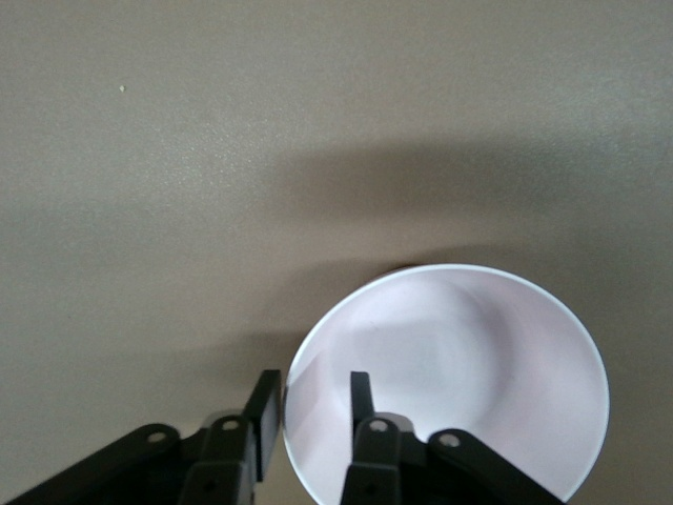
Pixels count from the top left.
1. Which is farther from the spot the photo was taken from, pixel x=17, y=82 or pixel x=261, y=416? Tell me briefly.
Looking at pixel x=17, y=82 and pixel x=261, y=416, the one further back is pixel x=17, y=82.
2. What distance separates pixel x=4, y=369 from the camera? Tell me briefly.
The z-distance from the camera to pixel x=4, y=369 is 19.2 centimetres.
3. pixel x=305, y=482 or pixel x=136, y=248 nearer to camera
Tell me briefly.
Weighing pixel x=305, y=482 against pixel x=136, y=248 for camera distance, the nearer is pixel x=305, y=482.
